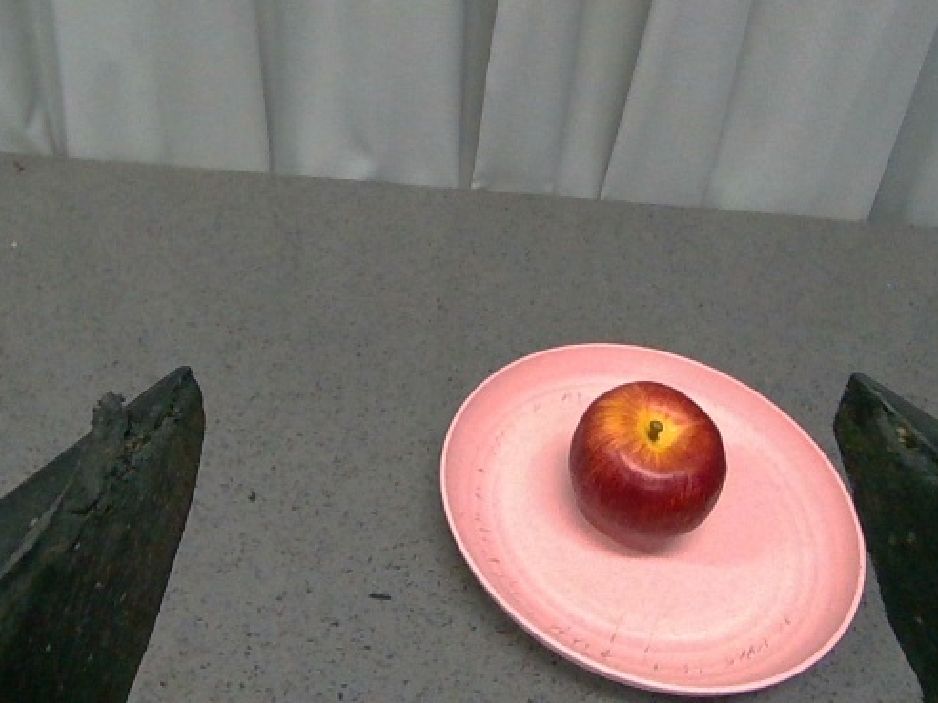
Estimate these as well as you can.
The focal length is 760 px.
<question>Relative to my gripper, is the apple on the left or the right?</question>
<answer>Right.</answer>
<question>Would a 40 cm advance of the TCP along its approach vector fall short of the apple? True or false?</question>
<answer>False.</answer>
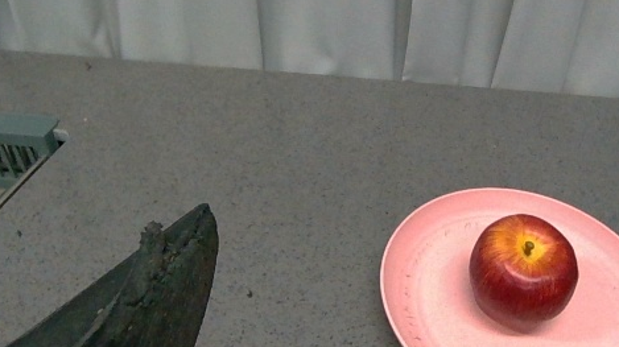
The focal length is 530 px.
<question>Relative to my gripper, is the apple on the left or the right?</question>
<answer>Right.</answer>
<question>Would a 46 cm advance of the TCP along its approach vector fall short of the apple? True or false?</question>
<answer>False.</answer>
